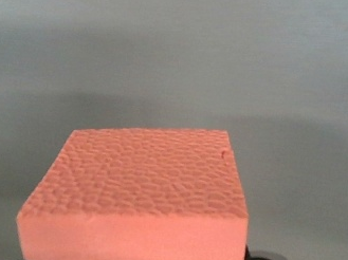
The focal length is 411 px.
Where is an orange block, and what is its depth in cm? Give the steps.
Position in the image: (137, 194)
Edges: (30, 194), (248, 213)
Span in the image = sqrt((248 - 30)**2 + (213 - 194)**2) = 219 px
Real span ~ 6.3 cm
Depth = focal length * real span / span in the image = 411 * 6.3 / 219 = 11.8 cm
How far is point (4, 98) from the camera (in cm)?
28.5
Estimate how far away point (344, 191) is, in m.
0.280
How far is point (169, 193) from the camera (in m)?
0.119
